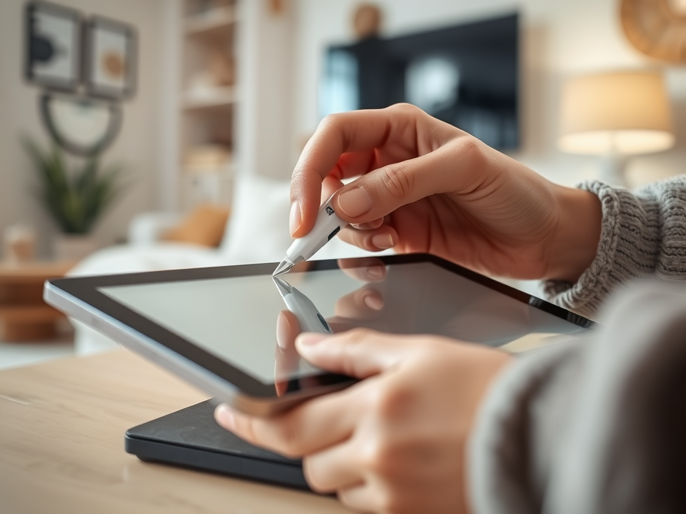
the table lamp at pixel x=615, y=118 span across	34 cm
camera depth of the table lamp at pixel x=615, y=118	291 cm
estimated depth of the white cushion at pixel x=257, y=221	310 cm
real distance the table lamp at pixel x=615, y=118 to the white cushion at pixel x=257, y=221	116 cm
